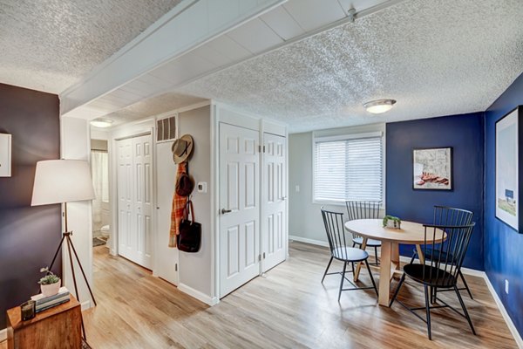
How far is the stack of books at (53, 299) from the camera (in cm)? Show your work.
Edge pixels: (35, 304), (69, 292)
True span ≈ 29.1 cm
Apparent span = √((69 − 35)² + (304 − 292)²) = 36 px
Focal length ≈ 230 px
Depth = focal length × true span ÷ apparent span = 230 × 29.1 ÷ 36 = 185.9 cm
